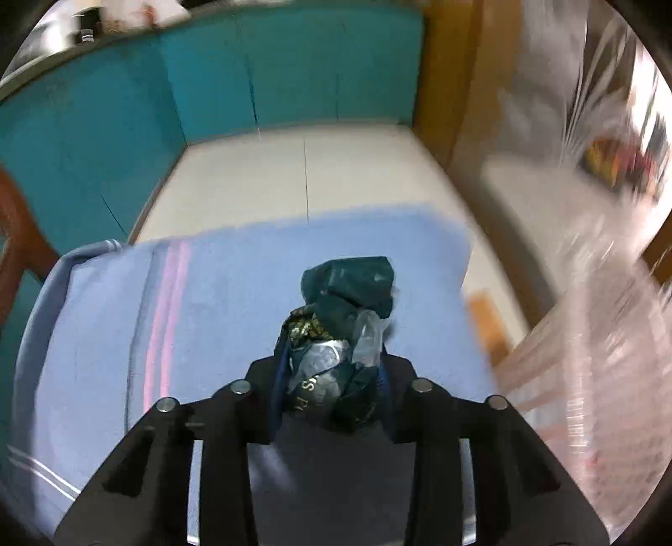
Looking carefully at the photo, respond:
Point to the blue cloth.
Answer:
(105, 336)

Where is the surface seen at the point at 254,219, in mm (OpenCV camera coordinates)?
(-260, -177, 829)

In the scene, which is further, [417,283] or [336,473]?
[417,283]

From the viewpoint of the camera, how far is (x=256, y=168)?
3.316 feet

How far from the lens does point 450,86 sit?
0.786 meters

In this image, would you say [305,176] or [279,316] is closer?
[279,316]

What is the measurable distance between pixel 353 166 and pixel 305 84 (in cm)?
50.9

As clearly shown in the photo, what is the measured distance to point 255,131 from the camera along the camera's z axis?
3.843 ft

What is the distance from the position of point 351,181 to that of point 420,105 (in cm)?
64.9

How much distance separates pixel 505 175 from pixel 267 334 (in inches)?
32.90

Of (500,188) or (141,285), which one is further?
(500,188)

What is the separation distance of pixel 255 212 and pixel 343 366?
83.7 centimetres

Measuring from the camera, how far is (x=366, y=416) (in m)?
0.096

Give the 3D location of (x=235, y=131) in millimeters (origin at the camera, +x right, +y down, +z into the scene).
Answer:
(-507, -742, 1146)

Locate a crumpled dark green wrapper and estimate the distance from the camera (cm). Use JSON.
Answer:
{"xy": [340, 319], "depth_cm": 10.6}

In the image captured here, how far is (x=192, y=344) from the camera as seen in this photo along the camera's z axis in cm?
13.8

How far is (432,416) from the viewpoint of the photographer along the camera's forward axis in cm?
6.2

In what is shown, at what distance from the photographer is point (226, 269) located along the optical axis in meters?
0.169

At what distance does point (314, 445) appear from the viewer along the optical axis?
0.107m
